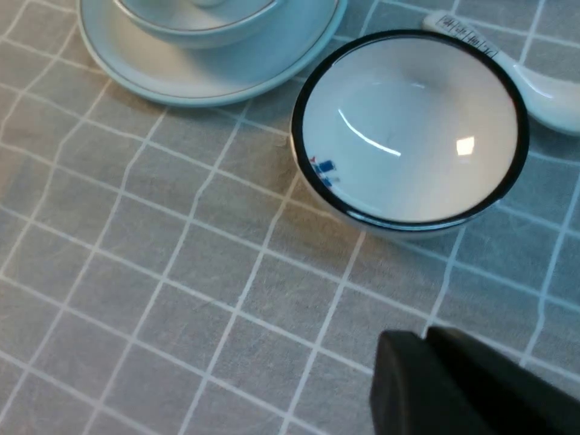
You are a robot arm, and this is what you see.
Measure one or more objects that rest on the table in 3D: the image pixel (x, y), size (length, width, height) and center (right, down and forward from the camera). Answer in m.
- white bowl with black rim: [396, 133]; [0.112, 0.110, 0.052]; [0.059, -0.037, 0.312] m

